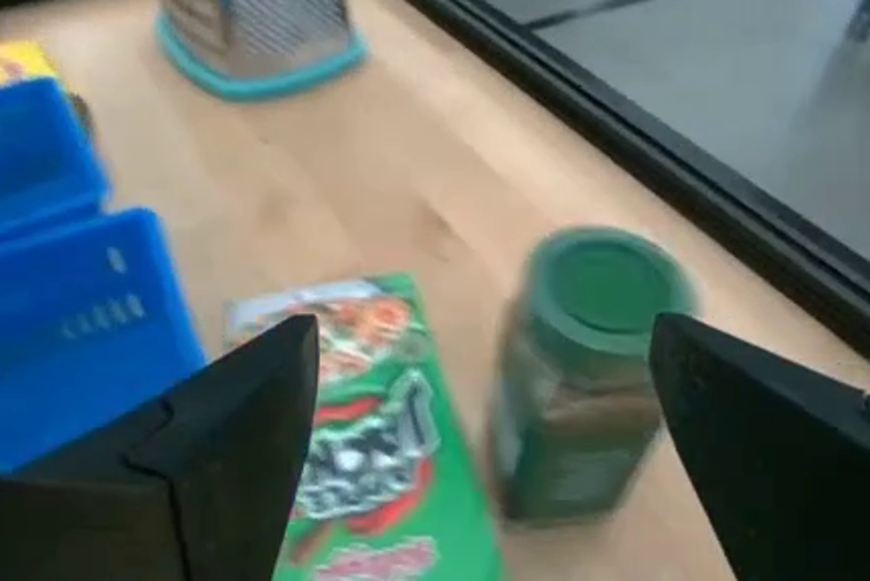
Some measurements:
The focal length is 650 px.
In the wrist view, the vertical jog that puts the tool tip in line with the green-lidded bottle is 4.8 cm down.
Along the camera's viewing axis, the green-lidded bottle is 17.1 cm out.
The left/right displacement of the lid relative to the tool tip is 3.6 cm to the right.
To center on the green-lidded bottle, the arm must translate right.
